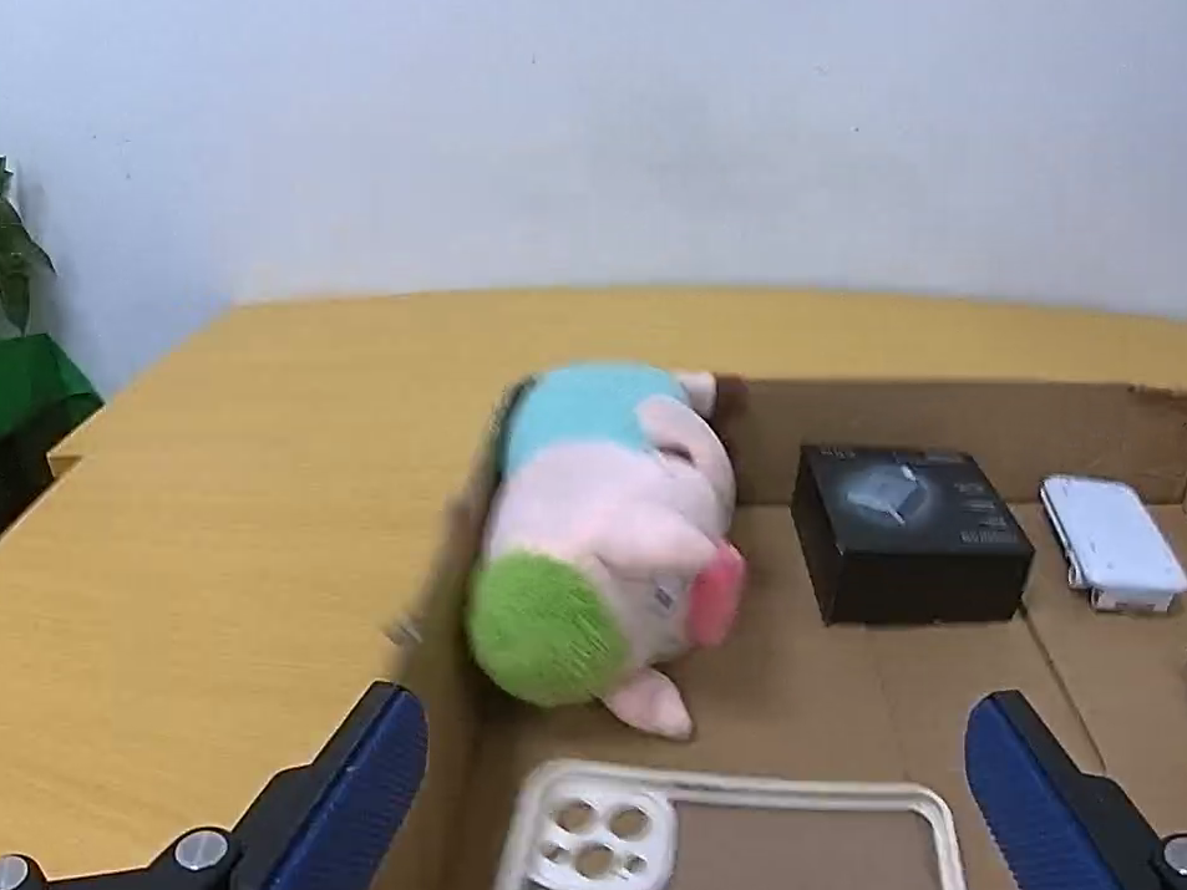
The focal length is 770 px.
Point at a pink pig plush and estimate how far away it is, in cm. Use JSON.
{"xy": [615, 538], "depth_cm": 25.9}
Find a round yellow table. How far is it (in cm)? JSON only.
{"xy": [105, 613], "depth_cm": 32.6}
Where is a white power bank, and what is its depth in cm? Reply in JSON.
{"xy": [1114, 559], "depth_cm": 35.2}
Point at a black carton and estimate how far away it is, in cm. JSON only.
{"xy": [908, 532], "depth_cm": 34.0}
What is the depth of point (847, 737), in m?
0.289
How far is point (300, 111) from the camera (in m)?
0.708
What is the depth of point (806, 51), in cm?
72.2
